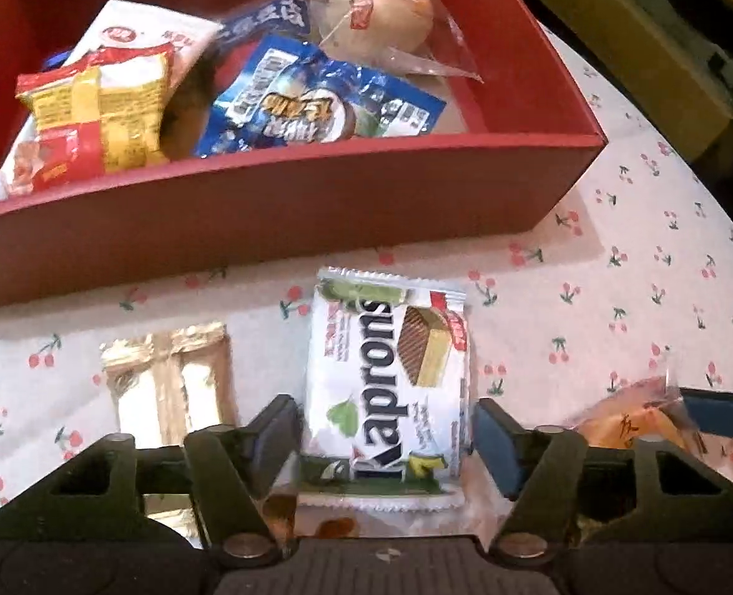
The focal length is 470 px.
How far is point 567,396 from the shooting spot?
184 mm

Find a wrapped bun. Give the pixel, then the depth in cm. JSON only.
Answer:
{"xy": [377, 11], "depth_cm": 19.4}

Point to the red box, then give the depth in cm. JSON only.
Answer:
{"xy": [265, 204], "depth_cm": 15.0}

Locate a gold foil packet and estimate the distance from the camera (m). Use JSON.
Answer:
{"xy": [171, 379], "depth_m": 0.161}

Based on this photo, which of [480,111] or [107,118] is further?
[480,111]

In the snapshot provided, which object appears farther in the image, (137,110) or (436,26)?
(436,26)

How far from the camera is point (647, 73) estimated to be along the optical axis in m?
0.265

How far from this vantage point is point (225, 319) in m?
0.179

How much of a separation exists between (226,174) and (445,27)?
16.5cm

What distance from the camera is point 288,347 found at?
0.178 m

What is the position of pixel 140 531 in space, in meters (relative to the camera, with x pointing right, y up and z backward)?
(-0.035, -0.036, -0.060)

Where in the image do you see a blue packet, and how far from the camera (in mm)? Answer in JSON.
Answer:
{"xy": [321, 111], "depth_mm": 182}

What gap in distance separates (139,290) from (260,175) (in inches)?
3.30

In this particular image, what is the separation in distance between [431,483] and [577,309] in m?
0.112

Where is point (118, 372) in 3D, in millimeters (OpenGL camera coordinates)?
(-96, -29, -162)

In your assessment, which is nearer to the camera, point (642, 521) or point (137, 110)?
point (642, 521)

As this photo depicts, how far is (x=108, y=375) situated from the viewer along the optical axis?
0.161m

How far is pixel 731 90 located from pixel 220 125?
0.347m

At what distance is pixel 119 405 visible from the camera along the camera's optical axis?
6.20 inches

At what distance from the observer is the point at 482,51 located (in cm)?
21.9

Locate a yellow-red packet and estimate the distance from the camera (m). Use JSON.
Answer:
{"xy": [96, 130], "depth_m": 0.152}

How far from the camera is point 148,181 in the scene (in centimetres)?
12.3
